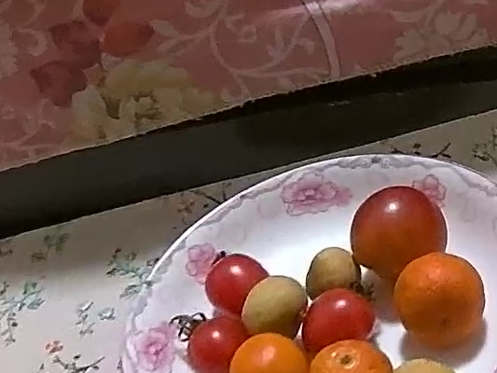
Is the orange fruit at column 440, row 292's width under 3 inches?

Yes.

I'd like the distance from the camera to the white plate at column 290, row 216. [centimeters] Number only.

35

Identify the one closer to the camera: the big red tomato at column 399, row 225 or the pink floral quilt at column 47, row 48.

big red tomato

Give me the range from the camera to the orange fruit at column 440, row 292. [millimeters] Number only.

264

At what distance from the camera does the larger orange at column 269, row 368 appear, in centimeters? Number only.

26

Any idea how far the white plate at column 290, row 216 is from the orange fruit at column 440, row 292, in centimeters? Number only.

11

